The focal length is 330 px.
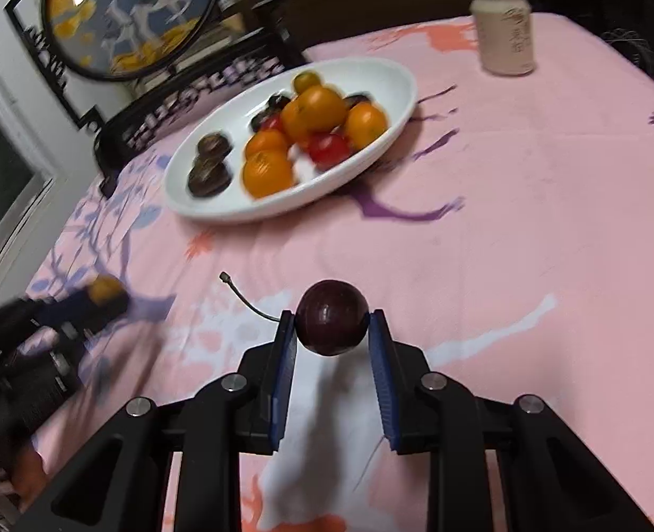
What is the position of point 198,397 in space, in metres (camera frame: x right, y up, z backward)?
(-0.033, -0.034, -0.074)

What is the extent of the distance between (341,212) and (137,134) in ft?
1.458

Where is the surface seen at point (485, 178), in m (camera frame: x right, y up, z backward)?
(0.105, 0.056, -0.192)

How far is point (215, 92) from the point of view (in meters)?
0.439

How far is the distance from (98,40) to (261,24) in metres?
0.260

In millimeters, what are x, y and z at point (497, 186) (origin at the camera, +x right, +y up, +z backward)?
(110, 49, -185)

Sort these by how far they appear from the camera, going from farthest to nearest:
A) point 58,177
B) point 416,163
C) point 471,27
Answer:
point 58,177 > point 471,27 > point 416,163

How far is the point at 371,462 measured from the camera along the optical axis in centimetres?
12.5

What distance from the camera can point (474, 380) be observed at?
0.130 metres

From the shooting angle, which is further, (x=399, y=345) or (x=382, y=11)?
(x=382, y=11)

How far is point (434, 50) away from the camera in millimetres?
344

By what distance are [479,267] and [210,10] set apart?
1.558ft

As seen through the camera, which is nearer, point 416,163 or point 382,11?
point 416,163

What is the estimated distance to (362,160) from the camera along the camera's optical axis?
0.200 m

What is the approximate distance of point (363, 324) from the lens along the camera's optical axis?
0.120 meters

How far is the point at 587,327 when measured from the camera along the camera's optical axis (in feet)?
0.383

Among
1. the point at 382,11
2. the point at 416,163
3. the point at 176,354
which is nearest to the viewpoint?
the point at 176,354

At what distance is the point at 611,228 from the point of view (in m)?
0.134

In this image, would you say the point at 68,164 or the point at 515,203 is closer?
the point at 515,203

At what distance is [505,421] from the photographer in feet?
0.227

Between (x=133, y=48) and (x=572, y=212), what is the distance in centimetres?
55.9

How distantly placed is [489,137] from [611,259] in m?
0.133

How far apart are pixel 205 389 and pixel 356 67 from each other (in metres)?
0.351
